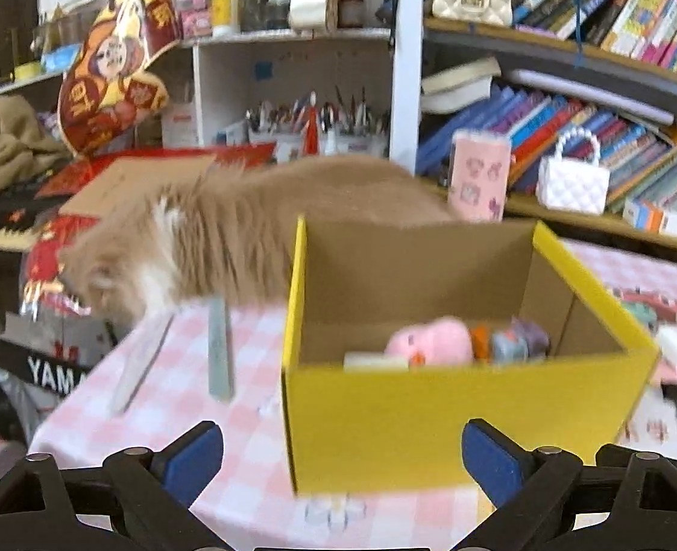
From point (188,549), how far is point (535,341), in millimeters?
Around 375 mm
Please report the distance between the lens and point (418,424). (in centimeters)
Around 24.7 cm
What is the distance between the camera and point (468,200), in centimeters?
Around 60.8 cm
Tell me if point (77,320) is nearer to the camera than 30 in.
Yep
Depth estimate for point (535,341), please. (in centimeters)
Around 37.4 cm
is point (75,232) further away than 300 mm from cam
Yep
